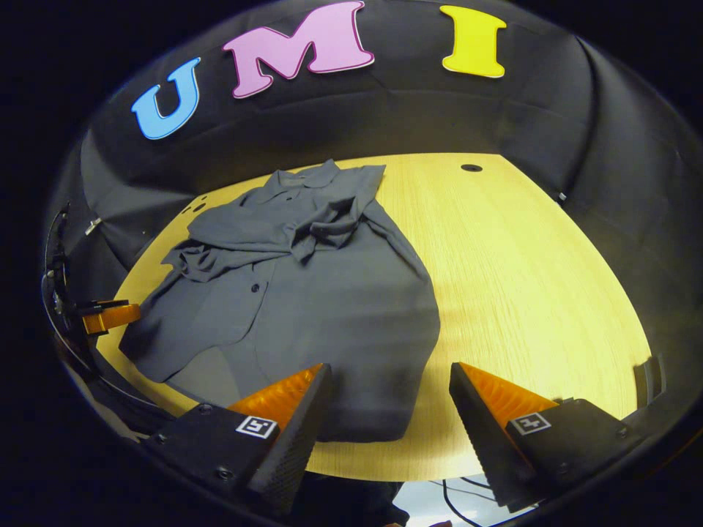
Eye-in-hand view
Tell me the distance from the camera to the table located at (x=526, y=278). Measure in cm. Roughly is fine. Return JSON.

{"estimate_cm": 22}

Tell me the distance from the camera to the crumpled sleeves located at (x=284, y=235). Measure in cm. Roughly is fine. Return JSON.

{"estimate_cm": 38}

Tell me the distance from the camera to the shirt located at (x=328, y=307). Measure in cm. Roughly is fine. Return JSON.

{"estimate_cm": 25}

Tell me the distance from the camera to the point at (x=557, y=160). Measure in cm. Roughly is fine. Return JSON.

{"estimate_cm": 41}

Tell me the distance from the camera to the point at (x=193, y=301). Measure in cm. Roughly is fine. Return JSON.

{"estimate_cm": 30}

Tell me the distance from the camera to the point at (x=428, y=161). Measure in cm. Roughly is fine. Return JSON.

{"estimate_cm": 54}

